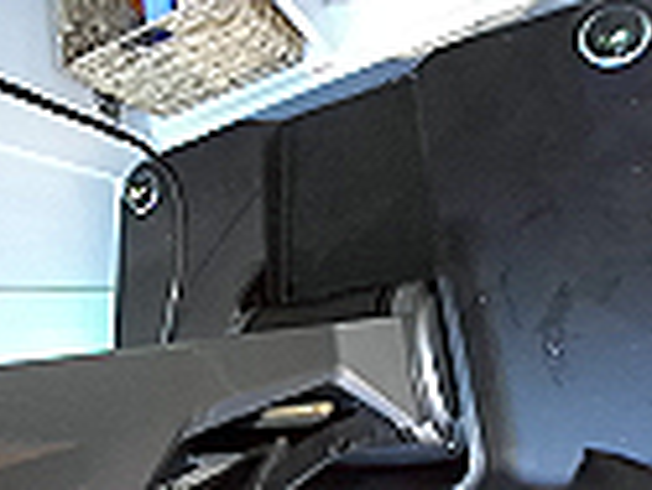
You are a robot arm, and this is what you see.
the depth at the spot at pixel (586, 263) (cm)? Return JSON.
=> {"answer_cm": 35.7}
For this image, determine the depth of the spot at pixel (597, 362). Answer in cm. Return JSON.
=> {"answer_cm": 33.8}
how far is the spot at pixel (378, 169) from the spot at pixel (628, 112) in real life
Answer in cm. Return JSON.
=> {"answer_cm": 24.0}
